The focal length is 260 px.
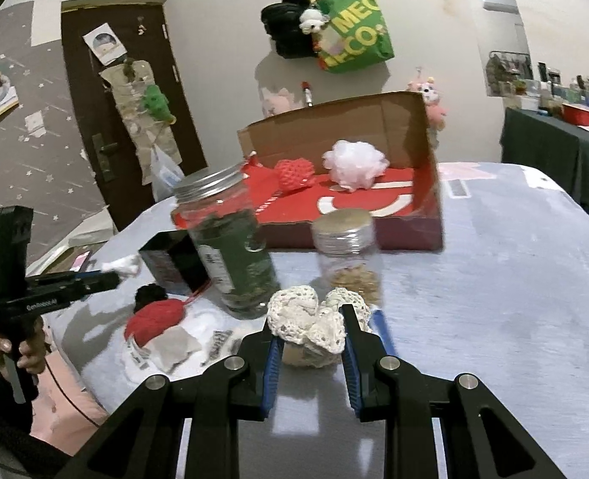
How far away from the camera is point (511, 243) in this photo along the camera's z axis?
19.4cm

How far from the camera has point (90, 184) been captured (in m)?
0.941

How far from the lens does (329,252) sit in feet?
0.528

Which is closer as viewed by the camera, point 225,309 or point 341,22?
point 225,309

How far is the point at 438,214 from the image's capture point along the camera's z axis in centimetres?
19.7

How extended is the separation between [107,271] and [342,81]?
1.297m

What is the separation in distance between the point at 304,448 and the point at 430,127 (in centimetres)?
134.6

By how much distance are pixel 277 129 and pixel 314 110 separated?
0.293 ft

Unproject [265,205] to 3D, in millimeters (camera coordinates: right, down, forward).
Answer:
(-50, -57, 442)

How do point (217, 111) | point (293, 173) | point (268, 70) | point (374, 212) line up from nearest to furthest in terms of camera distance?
1. point (374, 212)
2. point (293, 173)
3. point (268, 70)
4. point (217, 111)

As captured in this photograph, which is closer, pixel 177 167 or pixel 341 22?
pixel 341 22

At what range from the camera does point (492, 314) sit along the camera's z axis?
14.4 cm

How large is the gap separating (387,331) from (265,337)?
0.313 ft

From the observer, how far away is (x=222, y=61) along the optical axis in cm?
127.4

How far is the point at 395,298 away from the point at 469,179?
27.5 centimetres

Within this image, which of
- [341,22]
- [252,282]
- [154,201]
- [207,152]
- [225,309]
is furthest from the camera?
[207,152]

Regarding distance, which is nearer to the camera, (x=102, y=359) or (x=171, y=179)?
(x=102, y=359)

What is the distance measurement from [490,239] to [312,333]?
0.228 meters

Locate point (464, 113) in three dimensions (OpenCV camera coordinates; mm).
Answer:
(807, -616, 958)

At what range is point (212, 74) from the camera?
1343 mm

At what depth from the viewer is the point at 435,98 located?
92.5 cm

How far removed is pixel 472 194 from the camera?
294 millimetres

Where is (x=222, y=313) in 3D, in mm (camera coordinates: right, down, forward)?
(-69, 70, 239)
